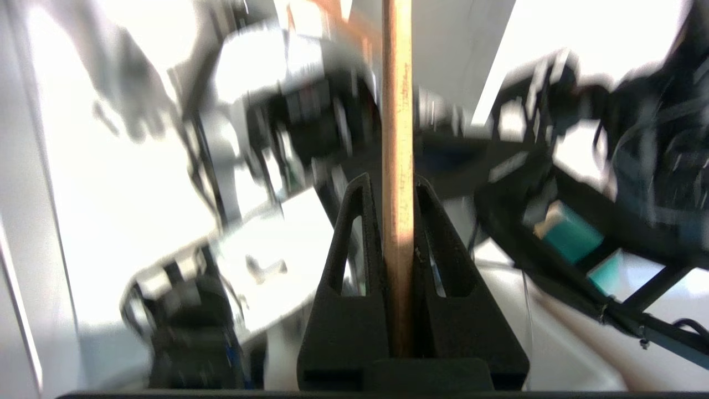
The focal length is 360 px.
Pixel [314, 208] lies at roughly 49.6 centimeters from the camera.
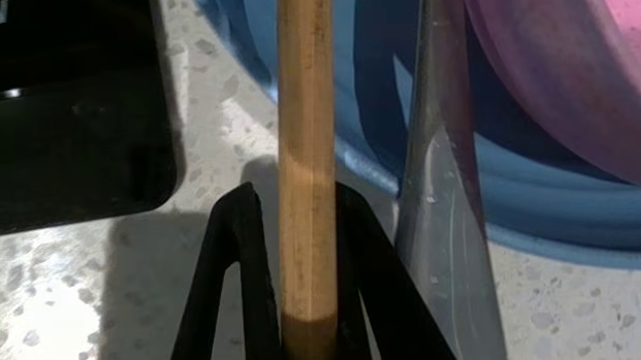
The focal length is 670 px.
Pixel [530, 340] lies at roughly 15.8 centimeters from the camera.
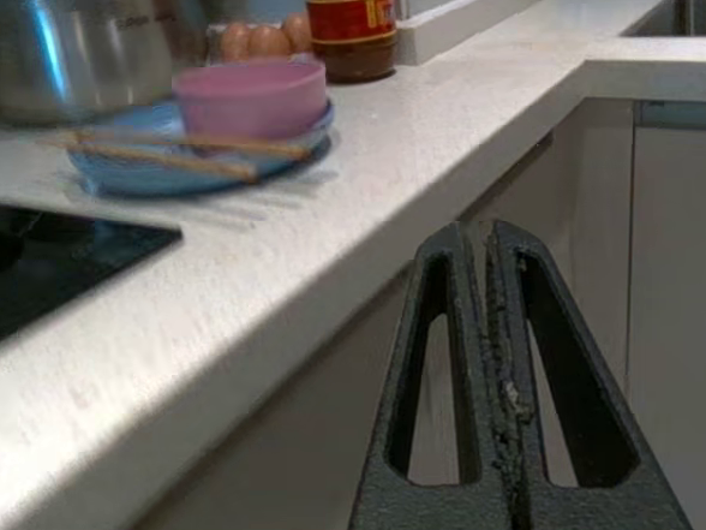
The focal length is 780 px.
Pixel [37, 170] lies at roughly 64.3 centimeters from the camera.
